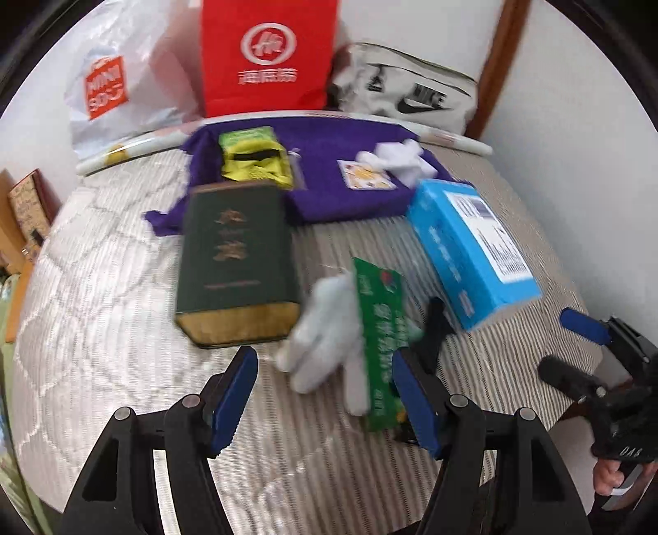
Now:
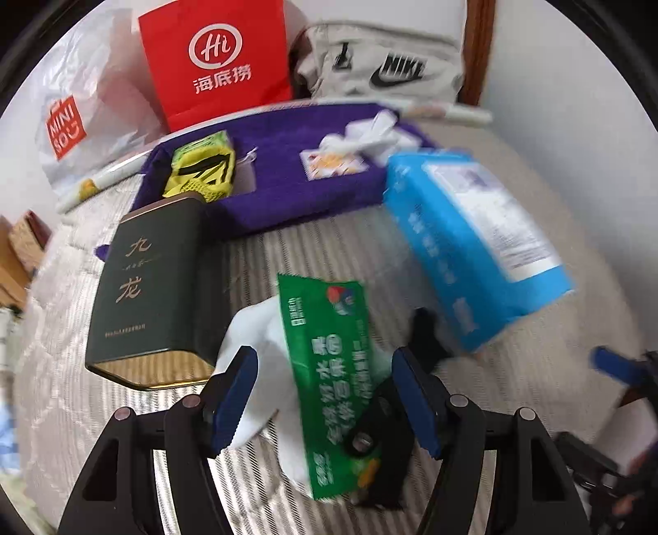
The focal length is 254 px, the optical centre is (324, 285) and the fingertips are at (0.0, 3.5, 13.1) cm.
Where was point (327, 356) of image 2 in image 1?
[381, 318]
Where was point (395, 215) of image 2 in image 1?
[416, 226]
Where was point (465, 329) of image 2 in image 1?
[465, 313]
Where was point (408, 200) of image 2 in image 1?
[431, 217]
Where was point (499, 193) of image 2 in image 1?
[496, 221]
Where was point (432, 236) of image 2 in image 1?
[446, 245]
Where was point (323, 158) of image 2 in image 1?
[359, 170]
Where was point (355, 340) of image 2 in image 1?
[397, 310]
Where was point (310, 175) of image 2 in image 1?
[348, 183]
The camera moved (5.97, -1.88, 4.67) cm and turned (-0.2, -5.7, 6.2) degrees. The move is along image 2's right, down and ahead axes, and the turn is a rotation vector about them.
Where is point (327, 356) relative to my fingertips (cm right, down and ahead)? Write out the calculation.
In image 1: (381, 318)
Lens distortion: small
Corrected for the turn = (381, 318) rotated by (0.2, 5.7, -6.2) degrees = (411, 310)
Disparity in x = 411 - 327 = 84 px
Pixels from centre = 411 - 324 = 87 px
Depth = (focal length * move right - pixels from centre * move ahead) / disparity = (254 * 5.97 - 87 * 4.67) / 84 = (1516.38 - 406.29) / 84 = 1110.09 / 84 = 13.2 cm
Right of the camera = (x - centre x) * depth / focal length = (327 - 324) * 13.2 / 254 = 0.2 cm
Down from the camera = (y - centre y) * depth / focal length = (356 - 285) * 13.2 / 254 = 3.7 cm
Offset = (right, down, depth) - fingertips = (0.2, 3.7, 13.2) - (0.0, 3.5, 13.1) = (0.2, 0.2, 0.1) cm
Between the fingers? yes
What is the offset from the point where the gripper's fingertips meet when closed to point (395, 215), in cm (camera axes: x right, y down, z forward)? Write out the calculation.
In image 1: (416, 226)
Lens distortion: too large to triangulate
Depth by eye ≈ 20.9 cm
Right of the camera ≈ 6.1 cm
Down from the camera ≈ -6.1 cm
Offset = (right, down, depth) - fingertips = (6.1, -6.1, 20.9) - (0.0, 3.5, 13.1) = (6.1, -9.6, 7.8) cm
Between the fingers? no
